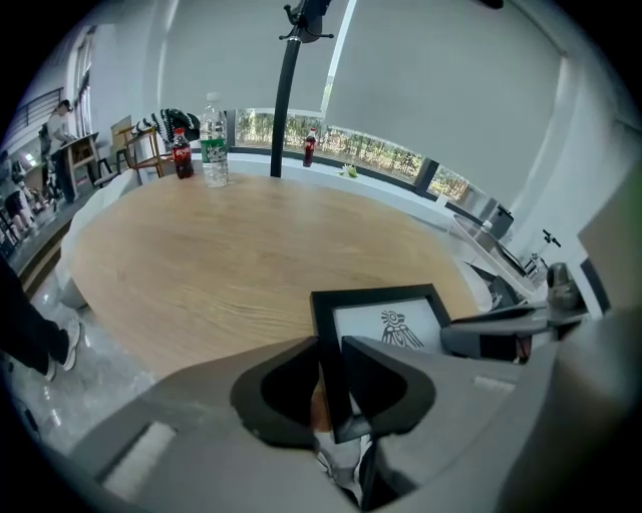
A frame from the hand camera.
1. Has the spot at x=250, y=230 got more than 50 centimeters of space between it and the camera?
no
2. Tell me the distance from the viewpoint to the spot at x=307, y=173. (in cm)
Around 85.4 centimeters.
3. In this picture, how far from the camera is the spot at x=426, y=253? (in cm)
That's 26.9 centimeters.
